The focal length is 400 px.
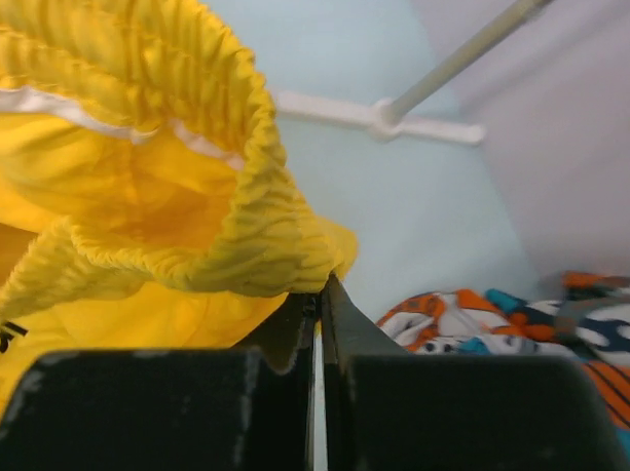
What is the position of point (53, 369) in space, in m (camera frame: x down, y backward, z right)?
(0.011, -0.034, -0.022)

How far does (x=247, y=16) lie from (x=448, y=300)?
464 millimetres

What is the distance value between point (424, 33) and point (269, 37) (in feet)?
0.963

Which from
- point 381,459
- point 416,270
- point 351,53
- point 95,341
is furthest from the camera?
point 351,53

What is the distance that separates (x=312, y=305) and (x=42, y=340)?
0.347 metres

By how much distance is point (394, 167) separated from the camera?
57.9 centimetres

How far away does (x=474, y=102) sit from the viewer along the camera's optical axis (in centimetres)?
64.2

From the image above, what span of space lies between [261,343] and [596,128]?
0.588 m

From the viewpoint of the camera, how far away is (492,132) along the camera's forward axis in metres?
0.633

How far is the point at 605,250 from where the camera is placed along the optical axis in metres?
0.547

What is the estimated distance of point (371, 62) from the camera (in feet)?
2.016

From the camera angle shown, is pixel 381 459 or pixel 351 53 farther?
pixel 351 53

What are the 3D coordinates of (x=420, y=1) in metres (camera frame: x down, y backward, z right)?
(-0.396, -0.670, 0.179)

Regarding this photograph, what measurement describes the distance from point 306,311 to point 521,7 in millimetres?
397

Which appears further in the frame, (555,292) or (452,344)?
(555,292)

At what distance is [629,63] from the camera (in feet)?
1.497

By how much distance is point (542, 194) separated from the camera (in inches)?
23.58

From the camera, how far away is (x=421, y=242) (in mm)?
565

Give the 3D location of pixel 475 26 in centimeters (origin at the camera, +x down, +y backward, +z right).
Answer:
(-31.9, -60.0, 24.4)

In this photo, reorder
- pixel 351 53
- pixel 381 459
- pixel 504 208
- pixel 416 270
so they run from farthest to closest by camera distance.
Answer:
1. pixel 504 208
2. pixel 351 53
3. pixel 416 270
4. pixel 381 459

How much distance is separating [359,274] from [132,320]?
27.1cm

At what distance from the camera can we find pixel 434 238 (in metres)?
0.575

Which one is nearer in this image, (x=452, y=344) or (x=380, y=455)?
(x=380, y=455)
